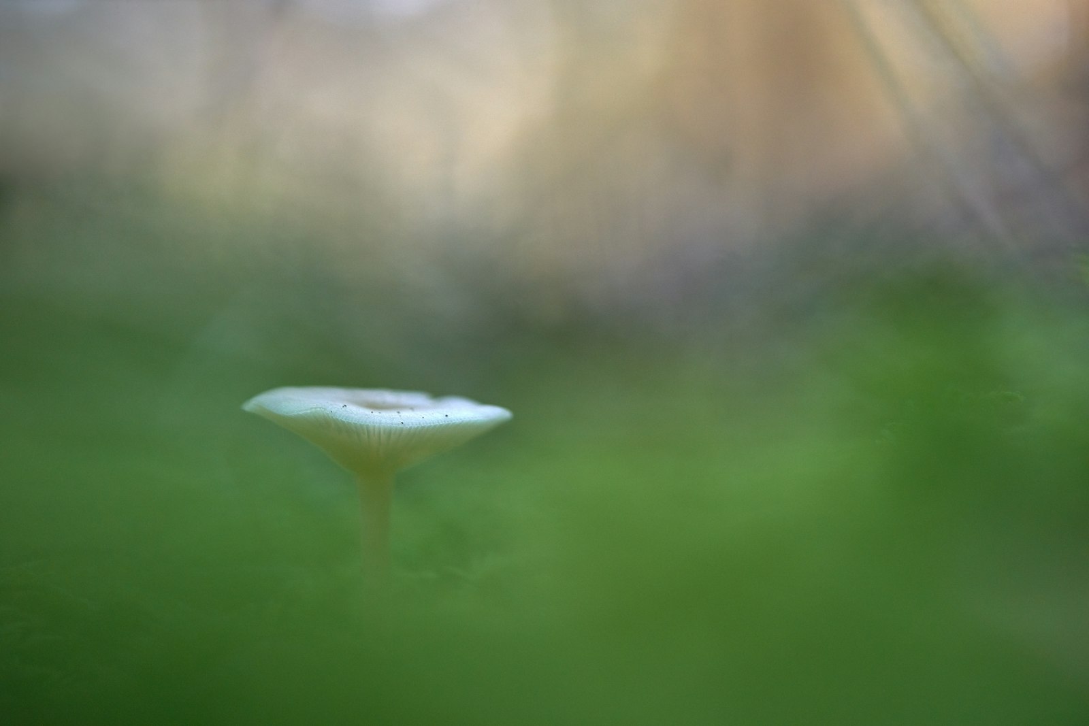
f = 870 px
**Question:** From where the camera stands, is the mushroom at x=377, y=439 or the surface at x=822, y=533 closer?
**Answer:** surface at x=822, y=533

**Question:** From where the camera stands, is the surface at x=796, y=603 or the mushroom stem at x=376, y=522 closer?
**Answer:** surface at x=796, y=603

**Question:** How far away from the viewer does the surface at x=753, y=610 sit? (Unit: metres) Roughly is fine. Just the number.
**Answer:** 0.09

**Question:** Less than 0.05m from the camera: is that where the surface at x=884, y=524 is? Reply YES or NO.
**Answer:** NO.

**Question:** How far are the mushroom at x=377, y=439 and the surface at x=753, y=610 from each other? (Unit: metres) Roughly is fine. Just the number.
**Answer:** 0.06

